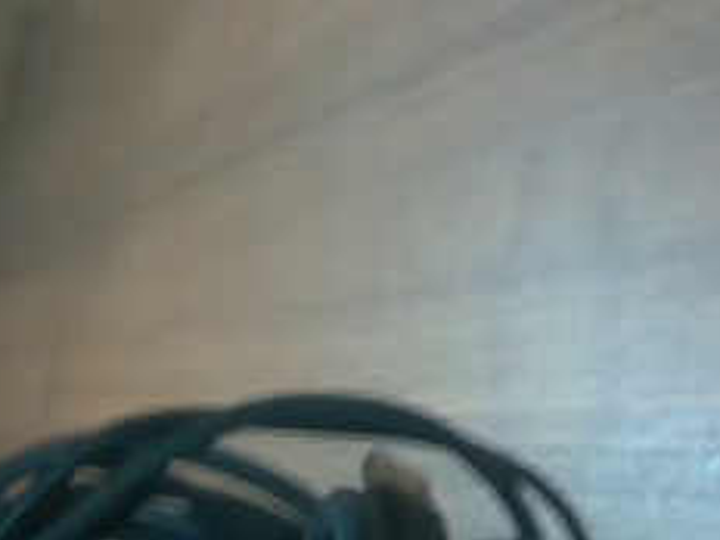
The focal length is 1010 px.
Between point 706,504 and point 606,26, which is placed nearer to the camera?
point 706,504

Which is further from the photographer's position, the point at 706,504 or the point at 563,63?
the point at 563,63

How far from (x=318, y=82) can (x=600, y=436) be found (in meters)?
0.24

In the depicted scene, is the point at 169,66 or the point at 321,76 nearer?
the point at 321,76

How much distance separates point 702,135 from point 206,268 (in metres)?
0.27

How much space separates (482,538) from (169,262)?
286 mm

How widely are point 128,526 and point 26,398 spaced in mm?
527

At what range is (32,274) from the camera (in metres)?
0.69

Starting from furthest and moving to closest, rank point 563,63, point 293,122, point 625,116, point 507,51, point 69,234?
point 69,234 > point 293,122 > point 507,51 > point 563,63 > point 625,116

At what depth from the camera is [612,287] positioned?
299 mm

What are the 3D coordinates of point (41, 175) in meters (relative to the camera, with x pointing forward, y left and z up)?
(0.735, 0.231, 0.069)

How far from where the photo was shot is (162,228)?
0.55 meters

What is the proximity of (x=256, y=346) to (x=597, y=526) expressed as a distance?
202mm

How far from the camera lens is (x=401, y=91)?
1.361ft

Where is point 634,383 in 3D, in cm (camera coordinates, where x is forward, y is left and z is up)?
(28.3, -7.8, -3.2)

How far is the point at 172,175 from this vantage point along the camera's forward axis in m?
0.56

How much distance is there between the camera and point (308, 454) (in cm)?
37.2

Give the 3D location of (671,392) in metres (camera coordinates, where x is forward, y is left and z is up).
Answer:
(0.273, -0.085, -0.033)

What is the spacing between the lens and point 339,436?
14.08 inches

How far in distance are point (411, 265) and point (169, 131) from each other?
25.4cm

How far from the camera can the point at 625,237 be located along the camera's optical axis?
30.2cm

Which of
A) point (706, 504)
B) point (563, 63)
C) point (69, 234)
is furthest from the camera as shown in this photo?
point (69, 234)

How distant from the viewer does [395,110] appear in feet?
1.35
